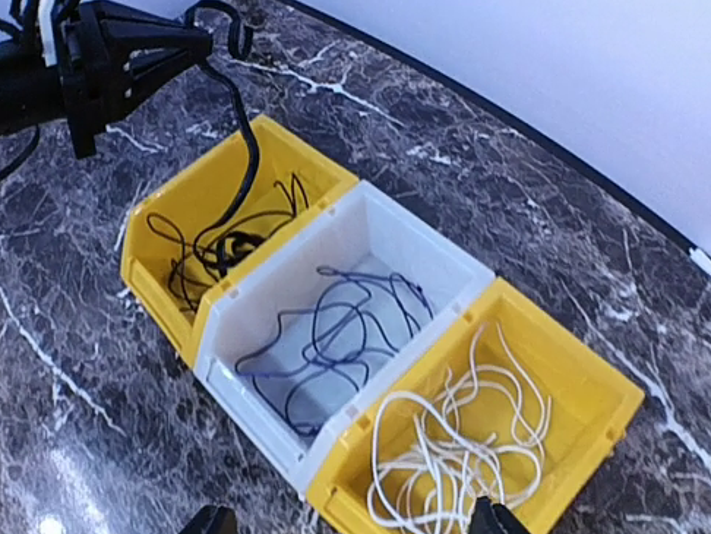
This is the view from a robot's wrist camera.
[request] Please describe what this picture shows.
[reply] A black gripper holds a black cord above a row of two yellow bins and one white bin, which contain cords sorted by colour on a dark marbled surface.
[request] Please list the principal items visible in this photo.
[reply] The photo shows three bins, black, dark blue and white cords, a dark marbled surface, and parts of black robotic grippers.
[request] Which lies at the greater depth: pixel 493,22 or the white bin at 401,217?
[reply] pixel 493,22
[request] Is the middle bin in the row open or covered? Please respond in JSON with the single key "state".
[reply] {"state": "open"}
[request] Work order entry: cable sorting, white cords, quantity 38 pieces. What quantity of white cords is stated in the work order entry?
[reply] The work order entry states a quantity of 38 pieces.
